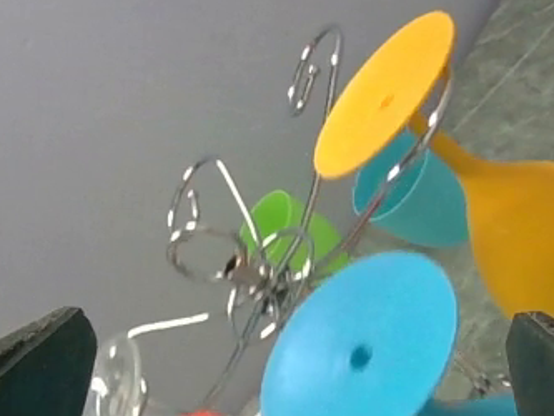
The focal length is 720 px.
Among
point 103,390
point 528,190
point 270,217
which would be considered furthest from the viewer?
point 270,217

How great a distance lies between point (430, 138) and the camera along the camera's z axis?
0.870 feet

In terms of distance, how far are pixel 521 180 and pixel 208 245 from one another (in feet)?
1.828

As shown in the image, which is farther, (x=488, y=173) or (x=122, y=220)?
(x=122, y=220)

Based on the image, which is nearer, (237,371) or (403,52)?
(403,52)

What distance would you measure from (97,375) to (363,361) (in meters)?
0.205

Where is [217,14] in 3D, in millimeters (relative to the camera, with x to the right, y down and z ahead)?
(-60, -198, 753)

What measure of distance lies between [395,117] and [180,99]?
53.5 centimetres

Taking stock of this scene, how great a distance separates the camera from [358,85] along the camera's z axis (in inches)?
12.02

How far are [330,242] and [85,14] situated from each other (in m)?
0.318

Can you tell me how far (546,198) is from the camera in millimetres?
274

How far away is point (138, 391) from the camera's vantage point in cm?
35.3

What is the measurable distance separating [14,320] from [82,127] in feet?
0.679

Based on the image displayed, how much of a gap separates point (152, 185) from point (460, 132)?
0.338m

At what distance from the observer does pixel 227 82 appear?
77.3 centimetres

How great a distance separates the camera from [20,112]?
703 millimetres

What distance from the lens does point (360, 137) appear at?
0.269m

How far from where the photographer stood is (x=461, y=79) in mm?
833

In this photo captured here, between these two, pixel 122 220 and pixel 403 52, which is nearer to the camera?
pixel 403 52

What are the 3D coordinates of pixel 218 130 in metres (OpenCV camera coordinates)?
(-0.061, -0.082, 0.782)

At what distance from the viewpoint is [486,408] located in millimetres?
251

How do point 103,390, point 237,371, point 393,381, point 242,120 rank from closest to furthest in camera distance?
point 393,381 < point 103,390 < point 242,120 < point 237,371

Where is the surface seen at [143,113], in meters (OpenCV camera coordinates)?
(-0.134, -0.095, 0.747)
